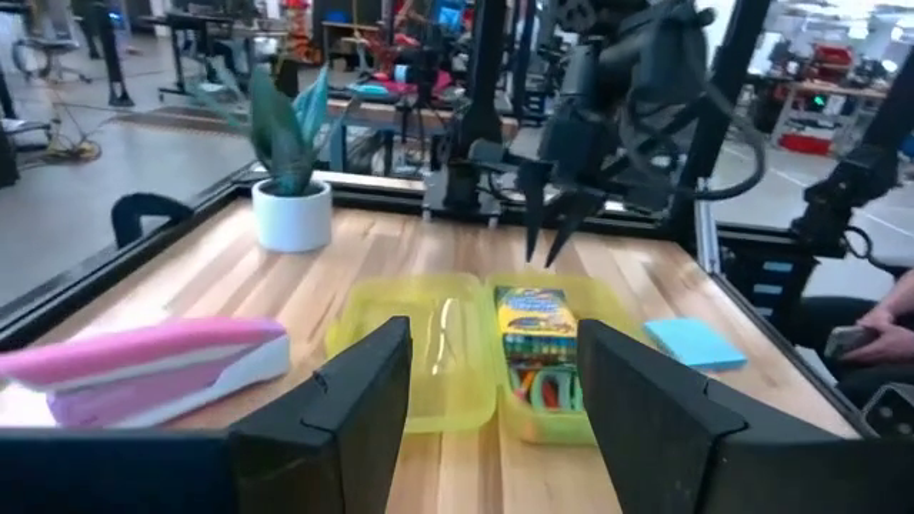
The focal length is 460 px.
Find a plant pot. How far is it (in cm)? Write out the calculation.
Location: (293, 216)
Endpoints: (254, 215), (332, 215)
Apparent size = 332 - 254 = 78 px
Actual size: about 9.5 cm
Depth = focal length * actual size / apparent size = 460 * 9.5 / 78 = 56.0 cm
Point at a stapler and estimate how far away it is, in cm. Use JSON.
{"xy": [124, 379], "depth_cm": 30.0}
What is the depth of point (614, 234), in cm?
75.6
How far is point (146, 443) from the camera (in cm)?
3.5
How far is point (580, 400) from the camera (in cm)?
38.5
